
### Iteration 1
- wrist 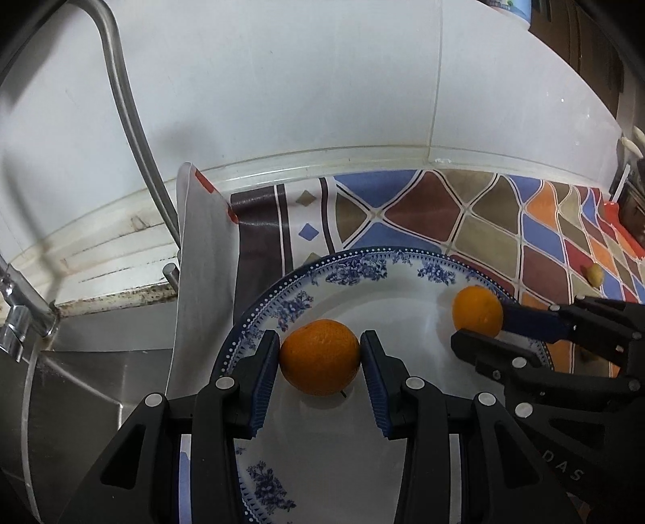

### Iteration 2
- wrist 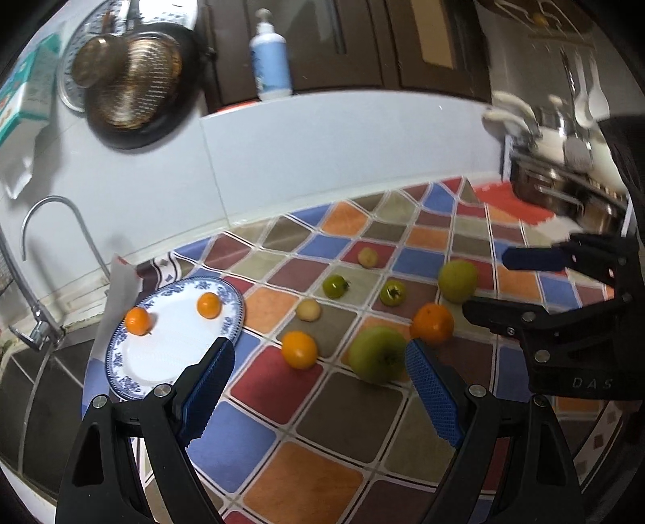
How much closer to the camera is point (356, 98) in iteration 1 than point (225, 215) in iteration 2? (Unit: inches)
9.4 inches

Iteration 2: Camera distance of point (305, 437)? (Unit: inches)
about 6.4 inches

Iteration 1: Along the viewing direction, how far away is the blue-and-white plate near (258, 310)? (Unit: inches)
about 5.9 inches

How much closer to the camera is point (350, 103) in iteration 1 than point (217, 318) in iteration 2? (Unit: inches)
4.3 inches

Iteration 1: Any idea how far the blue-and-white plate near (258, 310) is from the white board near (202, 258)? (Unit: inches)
about 1.9 inches

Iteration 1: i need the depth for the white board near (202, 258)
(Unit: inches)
about 5.3 inches

